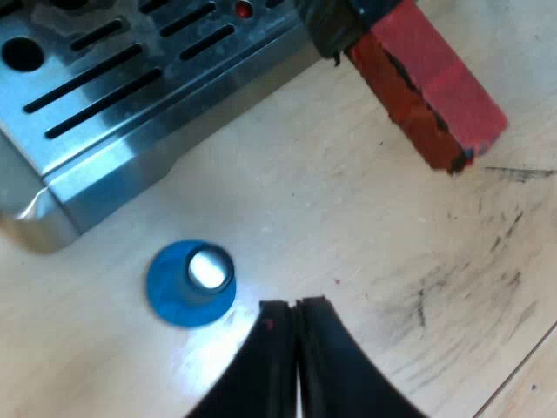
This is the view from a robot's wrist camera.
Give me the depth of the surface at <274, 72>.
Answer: Looks like 309 millimetres.
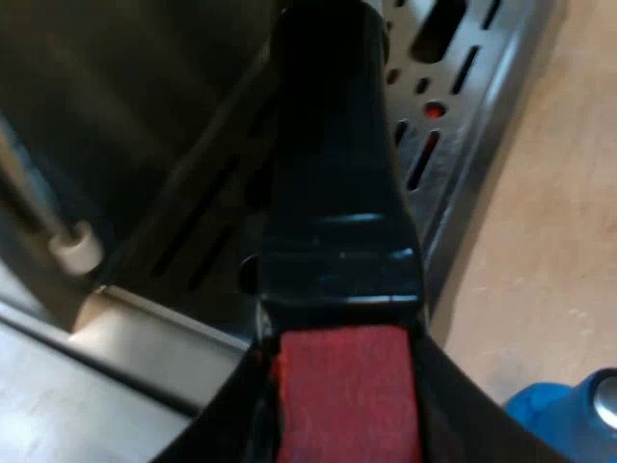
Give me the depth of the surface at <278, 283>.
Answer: Looks like 89 millimetres.
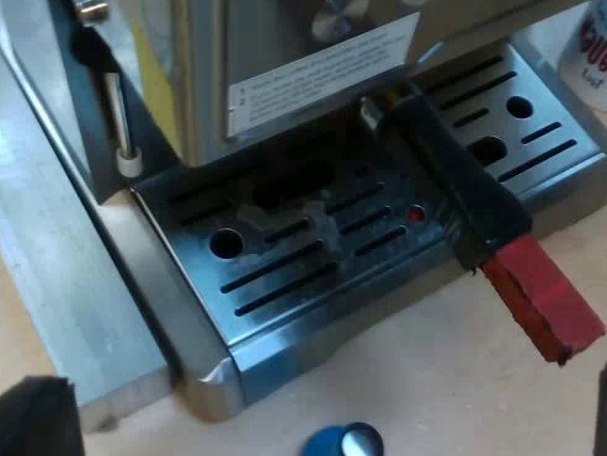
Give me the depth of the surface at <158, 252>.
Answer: Looks like 420 millimetres.
